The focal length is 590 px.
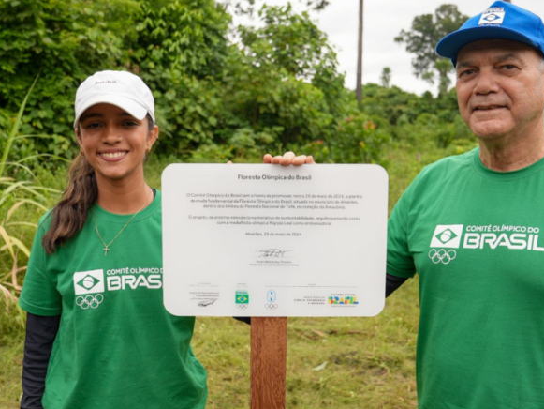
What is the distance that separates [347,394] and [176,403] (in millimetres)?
1975

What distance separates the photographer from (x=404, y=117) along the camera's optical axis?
62.9ft

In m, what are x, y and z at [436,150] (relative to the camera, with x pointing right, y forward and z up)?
(4.08, 14.35, 1.33)

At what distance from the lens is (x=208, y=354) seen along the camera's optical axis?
12.8 feet

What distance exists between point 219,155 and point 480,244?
21.4ft

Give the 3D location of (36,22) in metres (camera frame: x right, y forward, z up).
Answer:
(-2.73, 6.93, 2.11)

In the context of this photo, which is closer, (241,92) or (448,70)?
(241,92)

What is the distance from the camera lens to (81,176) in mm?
1866

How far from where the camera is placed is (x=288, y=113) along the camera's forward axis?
8795 millimetres

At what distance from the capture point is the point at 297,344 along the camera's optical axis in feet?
13.7

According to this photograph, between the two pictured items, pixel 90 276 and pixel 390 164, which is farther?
pixel 390 164

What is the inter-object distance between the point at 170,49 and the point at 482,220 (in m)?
8.02

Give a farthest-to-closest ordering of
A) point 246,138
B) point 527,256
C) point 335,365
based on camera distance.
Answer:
1. point 246,138
2. point 335,365
3. point 527,256

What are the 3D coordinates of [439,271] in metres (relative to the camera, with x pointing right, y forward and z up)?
(0.47, 1.62, -0.19)

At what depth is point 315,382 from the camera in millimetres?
3616

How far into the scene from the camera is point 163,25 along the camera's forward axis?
910cm

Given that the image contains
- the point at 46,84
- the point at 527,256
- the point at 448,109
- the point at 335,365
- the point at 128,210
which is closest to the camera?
the point at 527,256

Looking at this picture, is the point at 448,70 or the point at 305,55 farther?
the point at 448,70

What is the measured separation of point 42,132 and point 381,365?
508cm

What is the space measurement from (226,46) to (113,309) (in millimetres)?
9262

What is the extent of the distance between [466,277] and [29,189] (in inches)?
144

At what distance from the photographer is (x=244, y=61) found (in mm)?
8951

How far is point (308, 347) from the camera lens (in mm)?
4131
